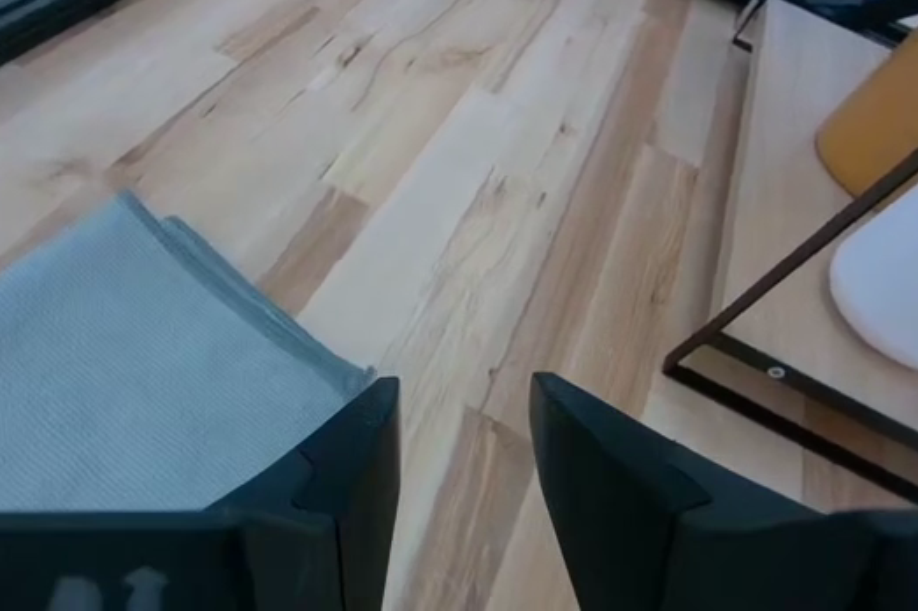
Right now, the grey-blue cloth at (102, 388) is 6.8 in from the gripper tips.
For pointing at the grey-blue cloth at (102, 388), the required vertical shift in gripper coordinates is down.
